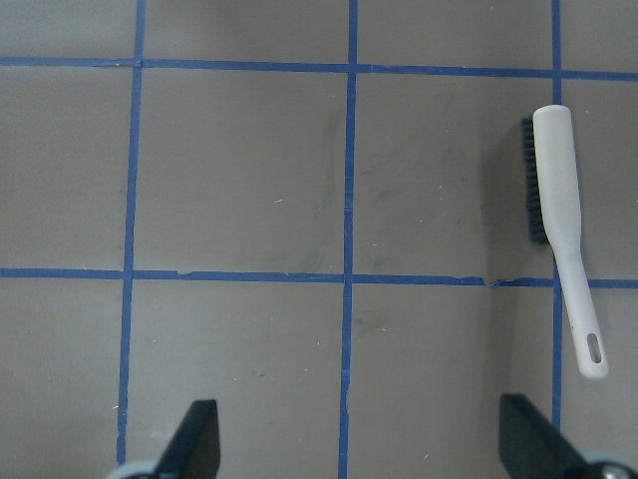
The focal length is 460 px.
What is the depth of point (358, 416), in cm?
51.2
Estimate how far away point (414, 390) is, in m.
0.514
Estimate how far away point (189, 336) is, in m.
0.511
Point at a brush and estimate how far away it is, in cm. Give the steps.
Pixel: (548, 135)
Edges: (540, 107), (578, 367)
Size in the image = √((578 − 540)² + (367 − 107)²) = 263 px
Real size ≈ 26.1 cm
Distance = focal length × real size ÷ size in the image = 460 × 26.1 ÷ 263 = 45.7 cm
